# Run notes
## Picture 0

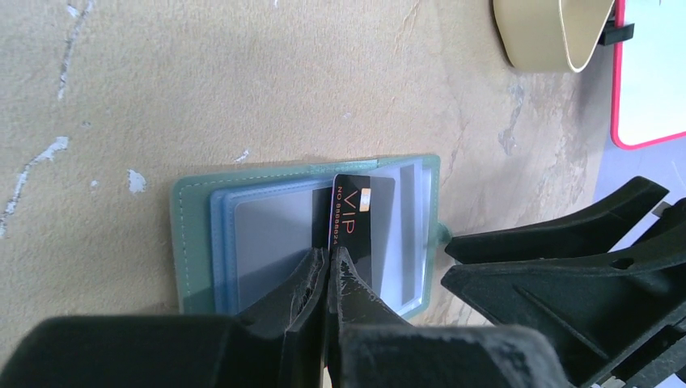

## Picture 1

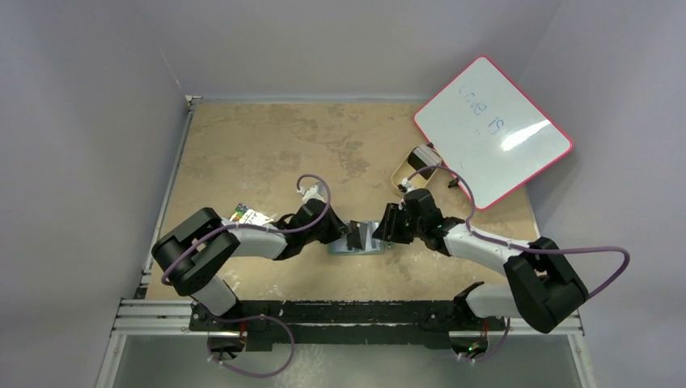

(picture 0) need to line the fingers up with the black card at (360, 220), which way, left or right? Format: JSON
{"answer": "right"}

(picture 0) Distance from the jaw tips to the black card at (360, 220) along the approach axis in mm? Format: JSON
{"answer_mm": 24}

